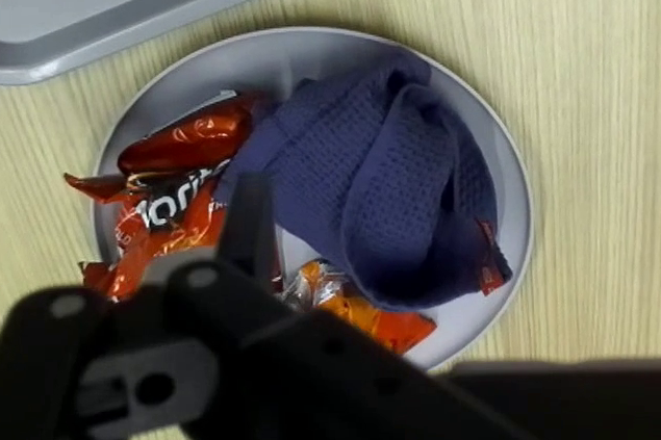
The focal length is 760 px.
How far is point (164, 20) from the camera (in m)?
0.399
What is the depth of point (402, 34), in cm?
41.8
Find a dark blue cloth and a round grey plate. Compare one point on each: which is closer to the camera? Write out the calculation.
Dark blue cloth: pixel (366, 153), depth: about 37.3 cm
Round grey plate: pixel (270, 59), depth: about 42.1 cm
Compare the depths: 37.3 < 42.1
Closer: dark blue cloth
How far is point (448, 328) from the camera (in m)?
0.496
